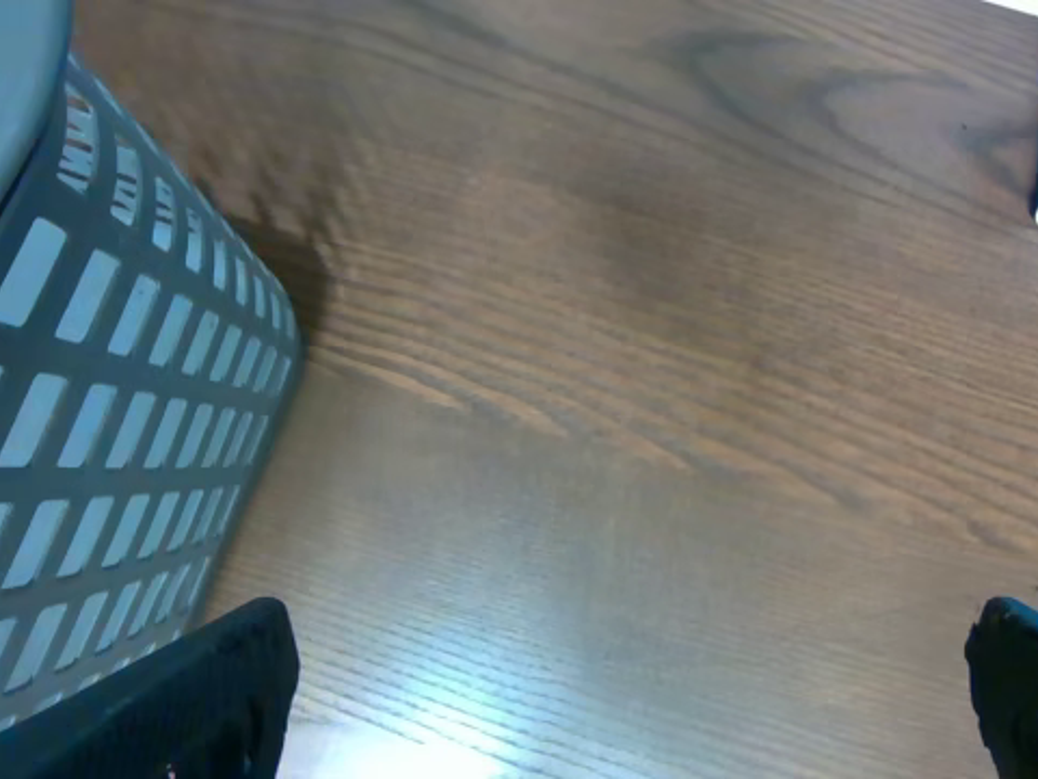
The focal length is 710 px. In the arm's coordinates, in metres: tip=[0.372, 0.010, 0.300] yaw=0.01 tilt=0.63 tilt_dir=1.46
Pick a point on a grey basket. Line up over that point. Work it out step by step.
Grey basket: at (117, 353)
Spot straight below the gripper: (574, 541)
Error right in the image ≈ -0.143 m
Error up in the image ≈ 0.063 m
Image right, in the arm's axes = (cos(yaw), sin(yaw)) = (cos(0.01), sin(0.01)) = (1.000, 0.010)
Image up, in the arm's axes = (-sin(yaw), cos(yaw)) = (-0.010, 1.000)
Move = error right * image right + error up * image up = -0.143 * (1.000, 0.010) + 0.063 * (-0.010, 1.000) = (-0.144, 0.062) m
New position = tip + move = (0.372, 0.010) + (-0.144, 0.062) = (0.228, 0.072) m
Length of the move = sqrt((-0.144)^2 + 0.062^2) = 0.157 m
Lined up before moving (within 0.02 m)? 0.157 >= 0.02, so no
